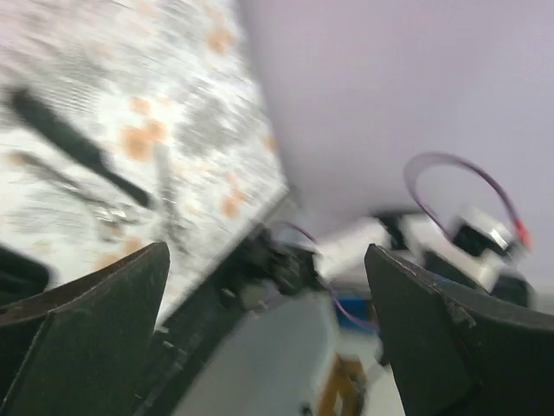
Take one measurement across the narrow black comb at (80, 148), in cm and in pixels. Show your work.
True size ≈ 3.1 cm
Endpoints: (72, 159), (88, 139)
Size in the image = √((88 − 72)² + (159 − 139)²) = 26 px
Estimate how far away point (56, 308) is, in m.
0.08
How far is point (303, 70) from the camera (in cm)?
72.2
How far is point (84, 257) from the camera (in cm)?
39.2
